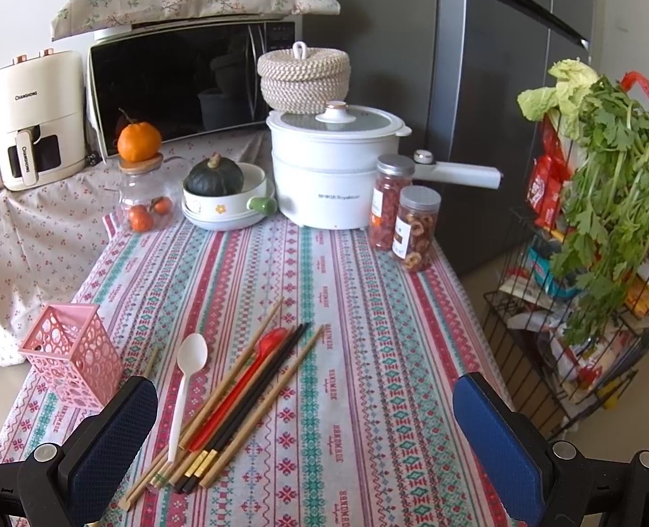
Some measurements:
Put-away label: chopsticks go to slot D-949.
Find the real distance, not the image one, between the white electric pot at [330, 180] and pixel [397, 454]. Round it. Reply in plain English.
They're about 40 centimeters apart.
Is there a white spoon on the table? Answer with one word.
Yes
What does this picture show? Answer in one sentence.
It shows a kitchen table with a patterned cloth, holding utensils, jars and cookware, seen from between two gripper fingers.
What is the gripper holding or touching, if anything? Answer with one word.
Nothing
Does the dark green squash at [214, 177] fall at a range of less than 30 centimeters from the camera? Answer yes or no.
no
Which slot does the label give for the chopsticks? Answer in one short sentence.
The chopsticks go to slot D-949.
